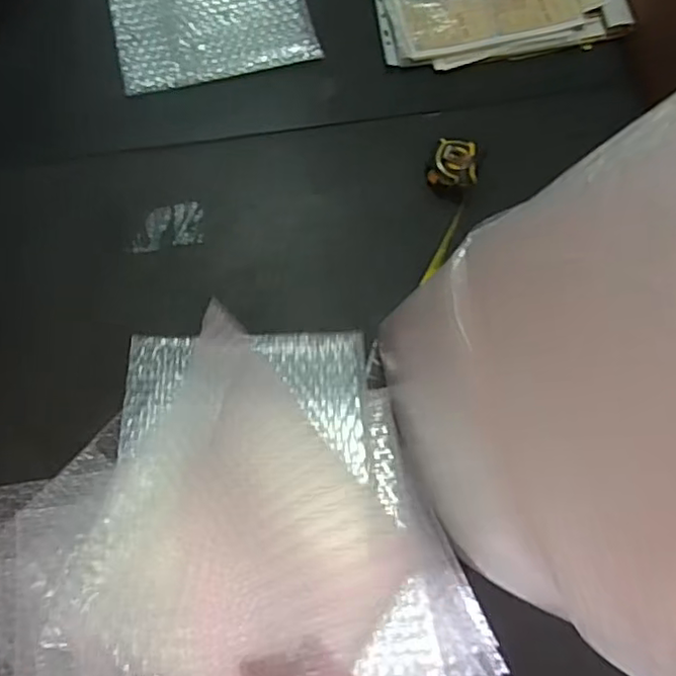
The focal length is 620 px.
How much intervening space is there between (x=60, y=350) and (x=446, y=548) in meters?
0.426

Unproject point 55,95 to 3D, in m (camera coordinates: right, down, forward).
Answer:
(-0.335, -0.288, 0.687)

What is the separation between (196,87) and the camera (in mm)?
691

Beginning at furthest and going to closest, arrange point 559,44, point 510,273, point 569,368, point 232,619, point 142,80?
point 559,44 → point 142,80 → point 232,619 → point 510,273 → point 569,368

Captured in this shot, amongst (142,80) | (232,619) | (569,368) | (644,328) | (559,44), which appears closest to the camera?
(644,328)

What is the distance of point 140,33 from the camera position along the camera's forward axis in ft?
2.249

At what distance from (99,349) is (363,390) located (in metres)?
0.279

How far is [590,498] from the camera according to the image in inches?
13.33

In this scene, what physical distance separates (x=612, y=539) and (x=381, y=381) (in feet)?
1.078

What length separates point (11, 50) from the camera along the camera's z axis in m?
0.689

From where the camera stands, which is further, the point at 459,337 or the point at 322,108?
the point at 322,108

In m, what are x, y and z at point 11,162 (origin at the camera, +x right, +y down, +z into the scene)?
(-0.363, -0.195, 0.644)

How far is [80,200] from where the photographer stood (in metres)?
0.655

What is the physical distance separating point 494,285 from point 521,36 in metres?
0.488

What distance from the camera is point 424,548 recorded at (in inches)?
23.59

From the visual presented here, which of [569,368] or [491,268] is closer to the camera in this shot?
[569,368]

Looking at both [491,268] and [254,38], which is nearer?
[491,268]

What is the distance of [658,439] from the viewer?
286mm

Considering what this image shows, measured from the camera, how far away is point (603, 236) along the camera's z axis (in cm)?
28.3

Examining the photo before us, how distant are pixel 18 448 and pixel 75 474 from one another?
0.073 meters

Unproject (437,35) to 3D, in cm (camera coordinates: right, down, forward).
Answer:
(11.5, -35.0, 71.0)

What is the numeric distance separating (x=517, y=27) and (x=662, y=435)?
593 mm

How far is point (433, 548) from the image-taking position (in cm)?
59.8
